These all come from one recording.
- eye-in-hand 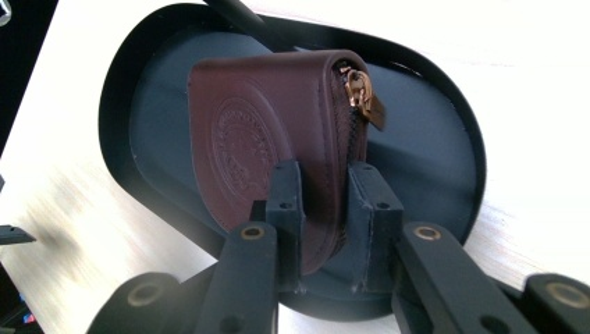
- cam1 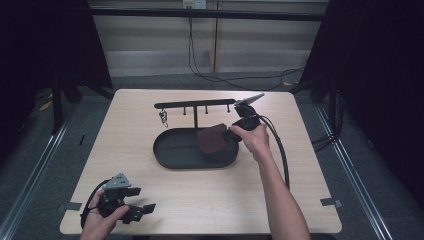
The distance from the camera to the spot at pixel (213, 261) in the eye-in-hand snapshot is 225 millimeters.
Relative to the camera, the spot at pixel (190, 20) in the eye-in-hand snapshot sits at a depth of 251 millimeters.
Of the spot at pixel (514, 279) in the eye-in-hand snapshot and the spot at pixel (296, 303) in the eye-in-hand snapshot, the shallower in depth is the spot at pixel (514, 279) in the eye-in-hand snapshot.
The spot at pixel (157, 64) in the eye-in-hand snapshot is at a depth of 276 millimeters.
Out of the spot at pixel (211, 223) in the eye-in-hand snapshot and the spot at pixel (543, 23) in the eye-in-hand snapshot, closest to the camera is the spot at pixel (543, 23) in the eye-in-hand snapshot.
